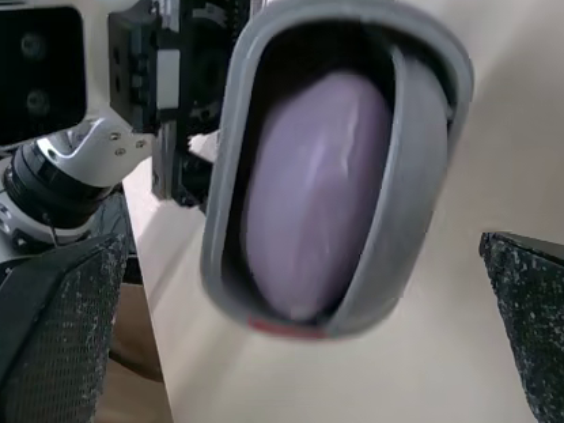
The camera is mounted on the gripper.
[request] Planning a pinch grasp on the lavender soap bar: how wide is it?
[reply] 2 cm
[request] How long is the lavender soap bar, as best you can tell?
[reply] 4 cm
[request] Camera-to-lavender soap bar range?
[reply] 8 cm
